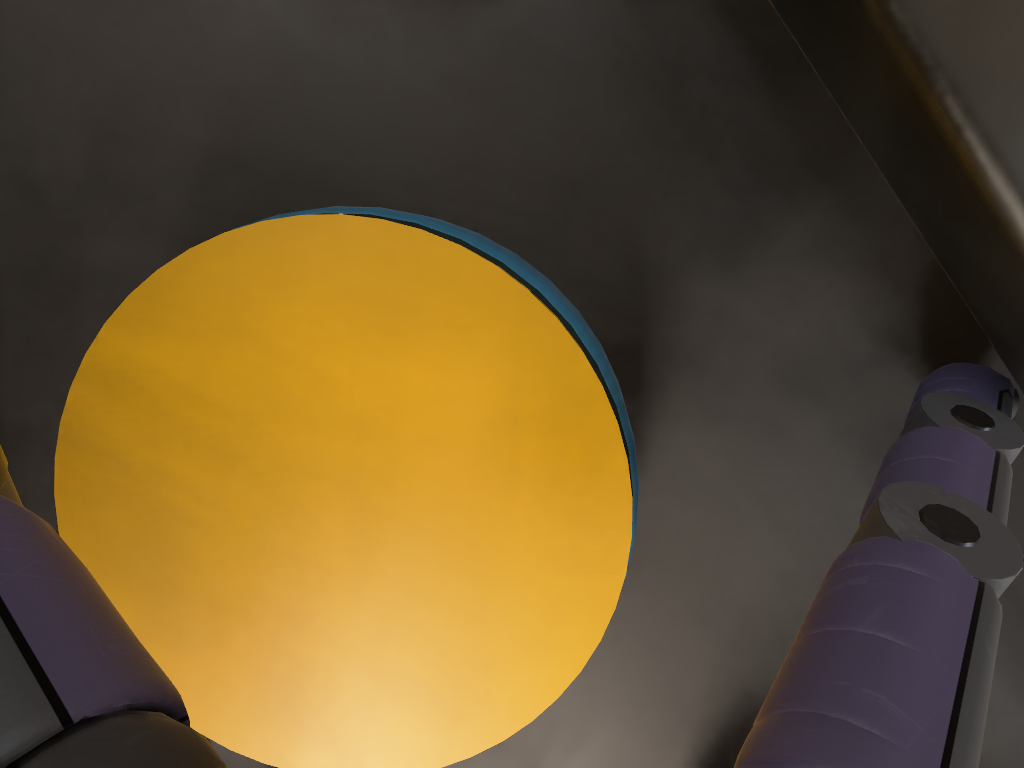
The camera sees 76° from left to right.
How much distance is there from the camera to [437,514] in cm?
11.3

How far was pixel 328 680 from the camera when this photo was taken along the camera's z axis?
0.394 feet

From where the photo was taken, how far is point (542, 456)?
4.43 inches

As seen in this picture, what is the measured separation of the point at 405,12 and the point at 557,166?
45mm

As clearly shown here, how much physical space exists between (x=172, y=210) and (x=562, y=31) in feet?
0.307

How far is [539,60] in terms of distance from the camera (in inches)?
5.38

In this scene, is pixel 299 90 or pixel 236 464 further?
pixel 299 90

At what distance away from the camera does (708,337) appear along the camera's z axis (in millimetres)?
143

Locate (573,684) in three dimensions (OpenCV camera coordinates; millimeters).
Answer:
(15, 72, 157)

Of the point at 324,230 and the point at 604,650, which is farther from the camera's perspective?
the point at 604,650

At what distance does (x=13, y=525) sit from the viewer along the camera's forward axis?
69mm

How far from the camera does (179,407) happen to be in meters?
0.114

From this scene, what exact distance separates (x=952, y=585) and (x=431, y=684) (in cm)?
8.5

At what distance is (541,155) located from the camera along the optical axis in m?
0.139

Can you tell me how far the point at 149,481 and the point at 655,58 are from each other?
128 millimetres

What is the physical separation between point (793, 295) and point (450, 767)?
13.9 cm

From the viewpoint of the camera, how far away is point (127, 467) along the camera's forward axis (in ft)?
0.384

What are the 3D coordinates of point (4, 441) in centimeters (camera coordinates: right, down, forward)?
(-12.1, 1.4, 15.6)

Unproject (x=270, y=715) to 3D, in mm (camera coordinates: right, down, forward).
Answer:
(-46, 63, 123)

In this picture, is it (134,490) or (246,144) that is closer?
(134,490)

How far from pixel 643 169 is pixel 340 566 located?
100mm
